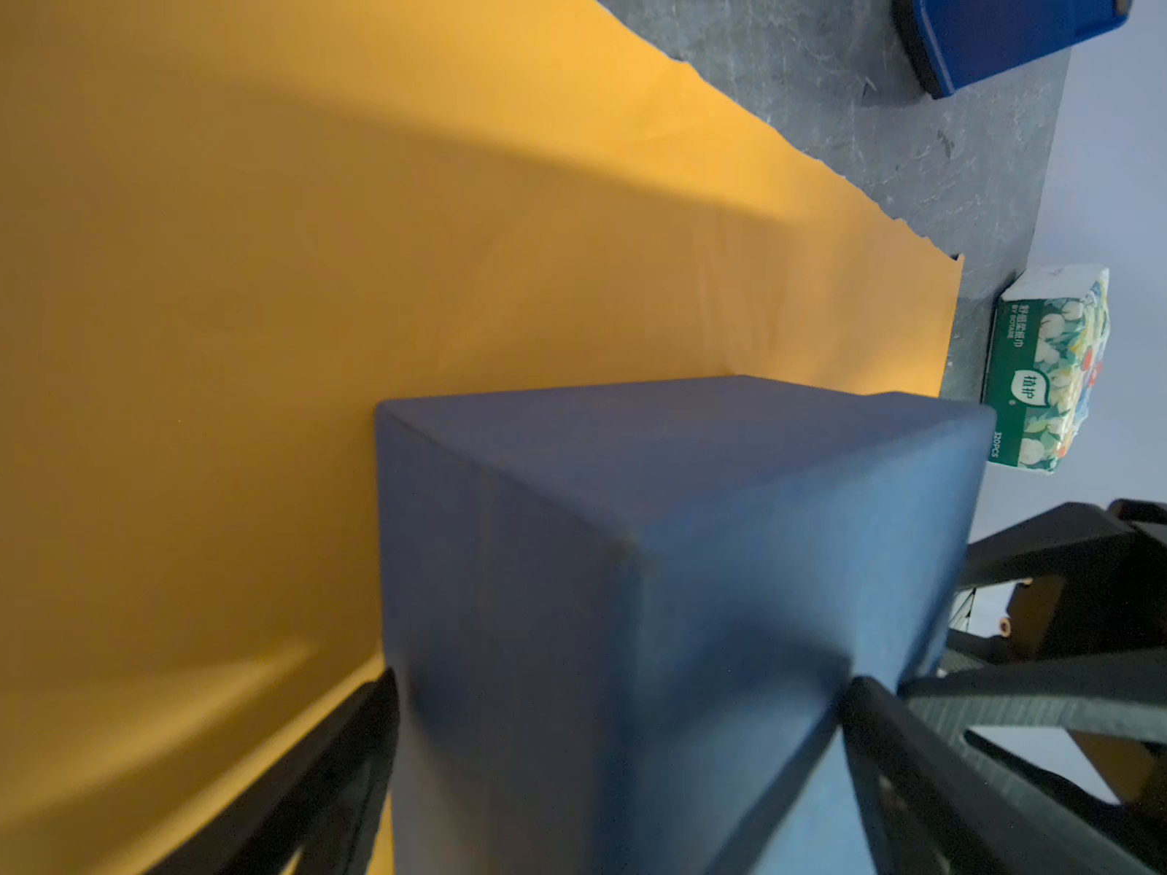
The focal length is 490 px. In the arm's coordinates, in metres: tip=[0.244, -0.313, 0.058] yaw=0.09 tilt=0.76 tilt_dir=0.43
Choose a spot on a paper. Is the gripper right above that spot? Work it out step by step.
Paper: pixel (245, 220)
Where the gripper would land: (603, 716)
Offset right in the picture ~ -0.039 m
Offset up in the picture ~ 0.085 m
Picture right, in the arm's axes = (cos(yaw), sin(yaw)) = (cos(0.09), sin(0.09)) = (0.996, 0.090)
Picture up, in the arm's axes = (-sin(yaw), cos(yaw)) = (-0.090, 0.996)
Move = offset right * picture right + offset up * picture up = -0.039 * (0.996, 0.090) + 0.085 * (-0.090, 0.996) = (-0.046, 0.081) m
Goal = tip + move = (0.244, -0.313) + (-0.046, 0.081) = (0.198, -0.232) m
Distance to move = sqrt((-0.046)**2 + 0.081**2) = 0.093 m
Lined up (within 0.02 m)? 0.093 >= 0.02, so no
